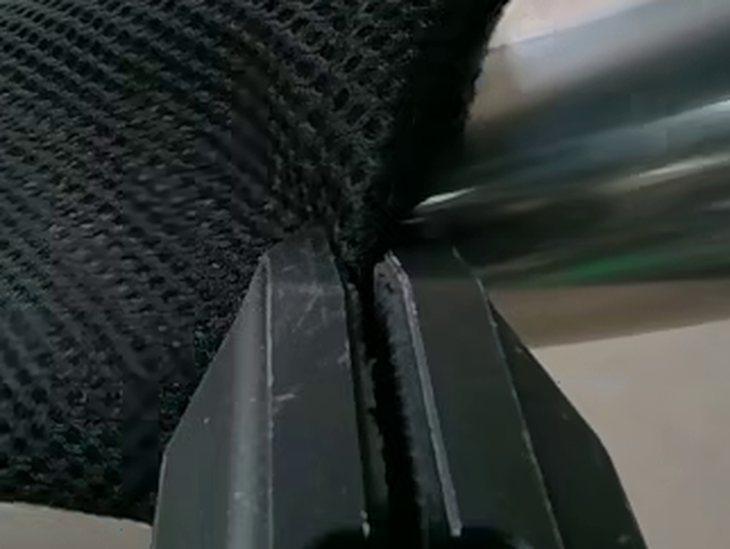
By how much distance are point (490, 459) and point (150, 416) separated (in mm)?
47

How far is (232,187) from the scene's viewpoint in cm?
10.6

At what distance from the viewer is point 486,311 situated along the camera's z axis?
0.260 feet

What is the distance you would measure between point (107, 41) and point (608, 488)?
9.1 cm

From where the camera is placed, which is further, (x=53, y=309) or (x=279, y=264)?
(x=53, y=309)

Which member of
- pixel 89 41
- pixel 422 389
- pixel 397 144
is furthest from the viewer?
pixel 89 41

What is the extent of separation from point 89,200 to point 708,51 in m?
0.076

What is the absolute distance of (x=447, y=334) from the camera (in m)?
0.074

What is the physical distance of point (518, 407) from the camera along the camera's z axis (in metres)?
0.069

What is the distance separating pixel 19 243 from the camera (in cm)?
11.3

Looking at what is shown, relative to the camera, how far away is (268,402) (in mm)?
65

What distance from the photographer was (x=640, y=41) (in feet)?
0.342

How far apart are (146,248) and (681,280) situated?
0.063m

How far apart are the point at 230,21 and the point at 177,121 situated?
0.58 inches

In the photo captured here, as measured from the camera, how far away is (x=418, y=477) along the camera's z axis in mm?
64

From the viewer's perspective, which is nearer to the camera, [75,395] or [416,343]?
[416,343]

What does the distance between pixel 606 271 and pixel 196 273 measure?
0.047m

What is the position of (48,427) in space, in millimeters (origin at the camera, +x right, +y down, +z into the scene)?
(-36, 18, 103)

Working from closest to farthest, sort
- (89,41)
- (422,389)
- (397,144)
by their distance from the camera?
(422,389)
(397,144)
(89,41)

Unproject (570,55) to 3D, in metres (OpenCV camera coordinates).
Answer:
(0.023, -0.025, 0.104)

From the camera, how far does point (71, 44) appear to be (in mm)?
126

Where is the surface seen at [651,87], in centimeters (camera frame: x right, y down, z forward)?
(3.2, -2.1, 10.3)

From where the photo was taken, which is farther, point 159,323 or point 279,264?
point 159,323
